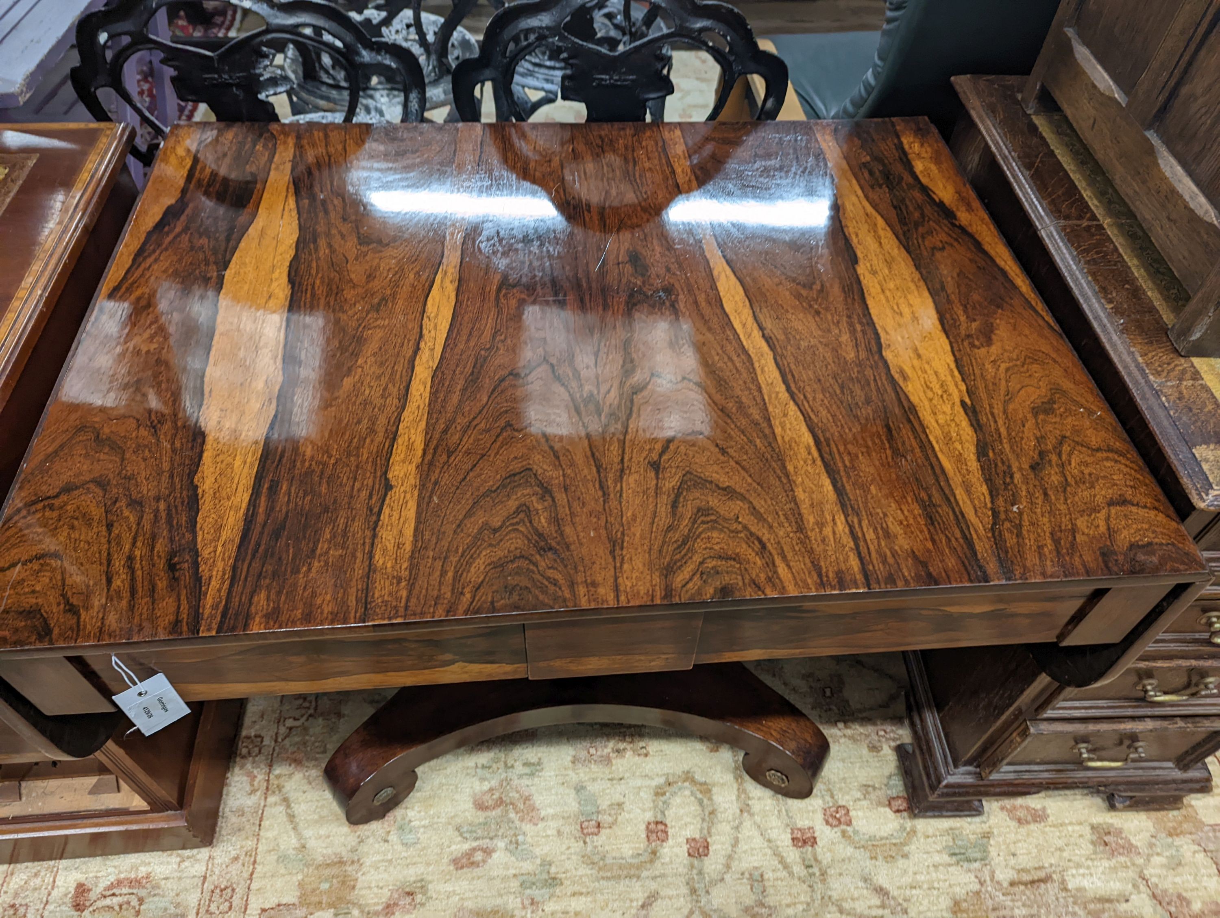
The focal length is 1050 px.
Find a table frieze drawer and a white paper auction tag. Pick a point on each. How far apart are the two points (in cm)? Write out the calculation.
Table frieze drawer: pixel (328, 661), depth: about 83.4 cm
White paper auction tag: pixel (151, 704), depth: about 84.3 cm
Difference across the image: about 14.8 cm
Depth difference = 84.3 - 83.4 = 0.9 cm
Straight-line distance = sqrt(difference across the image^2 + depth difference^2) = sqrt(14.8^2 + 0.9^2) = 14.8 cm
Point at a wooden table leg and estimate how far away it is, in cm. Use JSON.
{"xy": [567, 704], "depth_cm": 113.8}
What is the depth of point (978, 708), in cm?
112.2
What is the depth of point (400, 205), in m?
1.05
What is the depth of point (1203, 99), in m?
0.85
